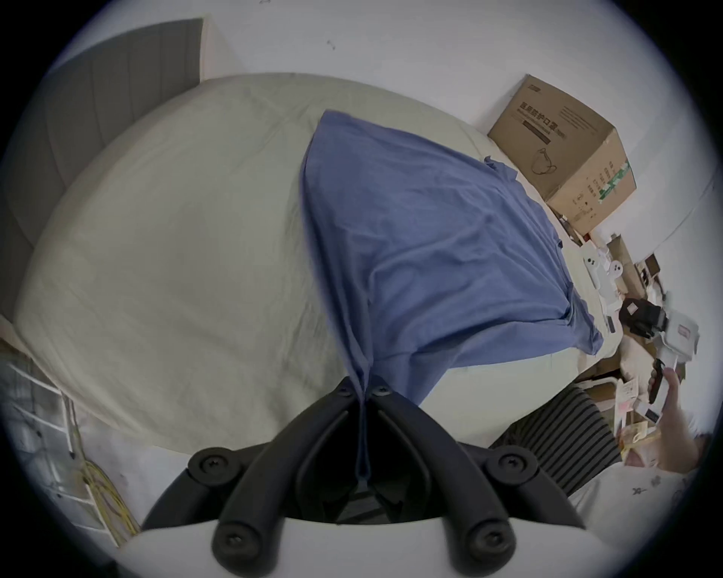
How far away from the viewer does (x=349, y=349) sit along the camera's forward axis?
15.1 centimetres

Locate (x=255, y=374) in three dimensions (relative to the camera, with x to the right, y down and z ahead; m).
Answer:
(-0.072, 0.058, 0.126)

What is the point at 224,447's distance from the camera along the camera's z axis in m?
0.10

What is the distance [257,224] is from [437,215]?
210 mm

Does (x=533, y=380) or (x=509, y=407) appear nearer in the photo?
(x=509, y=407)

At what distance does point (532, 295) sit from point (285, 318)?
0.32 meters

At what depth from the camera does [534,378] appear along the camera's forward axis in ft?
0.65

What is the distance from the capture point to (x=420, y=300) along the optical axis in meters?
0.19

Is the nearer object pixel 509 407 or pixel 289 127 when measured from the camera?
pixel 509 407

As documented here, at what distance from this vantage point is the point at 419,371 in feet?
0.53

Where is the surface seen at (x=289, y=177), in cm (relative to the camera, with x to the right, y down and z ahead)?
(-8.5, -13.1, 21.9)

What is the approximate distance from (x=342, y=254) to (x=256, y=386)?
0.13 meters

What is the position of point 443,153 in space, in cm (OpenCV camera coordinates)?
(16.9, -28.4, 36.6)

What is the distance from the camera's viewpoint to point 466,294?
0.21 metres

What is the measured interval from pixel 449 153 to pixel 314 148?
0.988ft

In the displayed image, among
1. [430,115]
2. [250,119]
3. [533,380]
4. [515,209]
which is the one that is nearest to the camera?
[533,380]

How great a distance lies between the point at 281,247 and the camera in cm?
17.6

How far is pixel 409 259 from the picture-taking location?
204 mm

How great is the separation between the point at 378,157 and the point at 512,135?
102.3 cm

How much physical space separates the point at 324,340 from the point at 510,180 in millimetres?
649

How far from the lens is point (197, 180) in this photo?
0.18 meters

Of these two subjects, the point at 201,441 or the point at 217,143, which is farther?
the point at 217,143

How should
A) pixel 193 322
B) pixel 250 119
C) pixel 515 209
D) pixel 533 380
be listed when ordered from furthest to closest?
1. pixel 515 209
2. pixel 250 119
3. pixel 533 380
4. pixel 193 322
